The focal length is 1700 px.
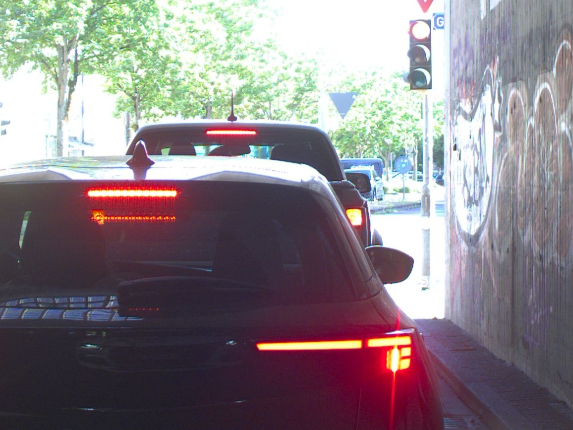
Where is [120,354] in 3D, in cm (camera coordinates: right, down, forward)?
(-42, 35, 430)

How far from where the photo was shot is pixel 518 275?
1231 cm

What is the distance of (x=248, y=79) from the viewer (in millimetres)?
78023

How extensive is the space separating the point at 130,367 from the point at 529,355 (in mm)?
7891

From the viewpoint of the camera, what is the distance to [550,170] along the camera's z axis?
11.1 m

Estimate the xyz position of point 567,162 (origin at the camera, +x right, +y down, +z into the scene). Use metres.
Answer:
(1.72, -0.32, 10.37)

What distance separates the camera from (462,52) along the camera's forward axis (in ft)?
51.0

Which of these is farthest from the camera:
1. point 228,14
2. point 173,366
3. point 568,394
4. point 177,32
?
point 228,14

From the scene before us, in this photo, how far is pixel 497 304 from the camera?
13414 mm

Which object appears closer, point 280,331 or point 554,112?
point 280,331

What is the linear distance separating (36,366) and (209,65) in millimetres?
63321

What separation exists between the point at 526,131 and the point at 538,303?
1.26 m

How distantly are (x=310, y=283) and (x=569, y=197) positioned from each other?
5958 mm

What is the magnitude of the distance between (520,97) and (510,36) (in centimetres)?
72

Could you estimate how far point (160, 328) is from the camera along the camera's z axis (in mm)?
4334

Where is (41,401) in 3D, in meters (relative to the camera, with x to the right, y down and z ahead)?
(-0.62, 0.47, 4.31)

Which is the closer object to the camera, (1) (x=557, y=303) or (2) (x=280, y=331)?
(2) (x=280, y=331)

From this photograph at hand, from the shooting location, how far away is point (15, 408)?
433 centimetres

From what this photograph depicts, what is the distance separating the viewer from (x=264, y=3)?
77.7 meters

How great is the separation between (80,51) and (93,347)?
180 feet

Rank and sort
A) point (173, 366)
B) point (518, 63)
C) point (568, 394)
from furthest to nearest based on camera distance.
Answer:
point (518, 63) > point (568, 394) > point (173, 366)

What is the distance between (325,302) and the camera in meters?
4.55

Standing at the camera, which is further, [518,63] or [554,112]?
[518,63]
